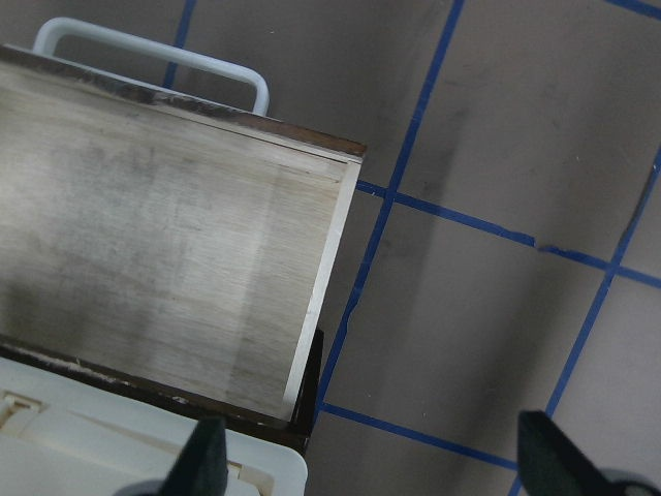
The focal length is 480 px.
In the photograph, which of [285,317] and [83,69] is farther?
[285,317]

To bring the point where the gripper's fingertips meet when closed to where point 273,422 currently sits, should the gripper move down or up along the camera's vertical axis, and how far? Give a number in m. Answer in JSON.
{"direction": "down", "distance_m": 0.055}

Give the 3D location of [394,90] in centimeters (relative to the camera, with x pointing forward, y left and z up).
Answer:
(46.7, -5.6, 15.1)

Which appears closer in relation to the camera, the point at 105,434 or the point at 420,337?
the point at 105,434

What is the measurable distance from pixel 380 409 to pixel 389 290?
13.3 centimetres

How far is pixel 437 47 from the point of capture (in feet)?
1.506

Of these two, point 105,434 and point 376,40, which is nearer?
point 105,434

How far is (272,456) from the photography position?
0.301 m

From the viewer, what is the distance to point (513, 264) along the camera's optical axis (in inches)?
19.28

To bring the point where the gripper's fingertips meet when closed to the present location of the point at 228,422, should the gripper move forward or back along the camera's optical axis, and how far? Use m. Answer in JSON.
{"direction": "forward", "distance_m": 0.143}

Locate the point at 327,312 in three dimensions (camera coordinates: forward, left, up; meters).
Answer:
(0.505, 0.009, -0.071)

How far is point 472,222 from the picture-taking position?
48.4 centimetres

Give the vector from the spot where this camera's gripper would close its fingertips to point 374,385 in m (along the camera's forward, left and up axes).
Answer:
(0.355, -0.030, -0.092)

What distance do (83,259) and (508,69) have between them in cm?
41.8

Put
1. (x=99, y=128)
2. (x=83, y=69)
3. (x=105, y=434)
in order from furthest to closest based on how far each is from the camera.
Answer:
(x=99, y=128), (x=83, y=69), (x=105, y=434)

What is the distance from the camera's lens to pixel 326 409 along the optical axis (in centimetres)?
52.1

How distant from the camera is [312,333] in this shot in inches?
13.17

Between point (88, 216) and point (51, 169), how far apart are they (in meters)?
0.047

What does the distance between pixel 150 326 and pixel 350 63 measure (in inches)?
11.91

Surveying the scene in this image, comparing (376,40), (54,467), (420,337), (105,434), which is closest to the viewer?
(54,467)

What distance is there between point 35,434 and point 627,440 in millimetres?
556

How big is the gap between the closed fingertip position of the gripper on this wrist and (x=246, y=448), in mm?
171

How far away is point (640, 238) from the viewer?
0.482 meters

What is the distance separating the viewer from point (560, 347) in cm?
50.2

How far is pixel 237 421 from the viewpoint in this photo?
303mm

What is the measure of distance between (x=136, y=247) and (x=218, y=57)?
0.211m

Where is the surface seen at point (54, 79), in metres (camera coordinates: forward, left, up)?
(0.318, 0.189, 0.111)
